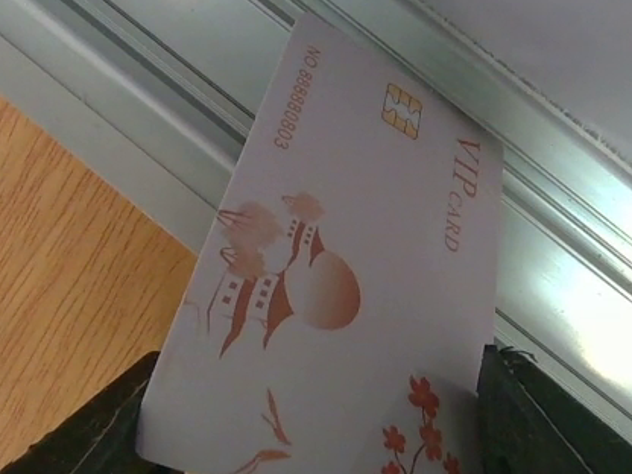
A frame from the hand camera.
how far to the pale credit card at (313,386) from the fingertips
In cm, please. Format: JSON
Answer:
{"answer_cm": 2.0}
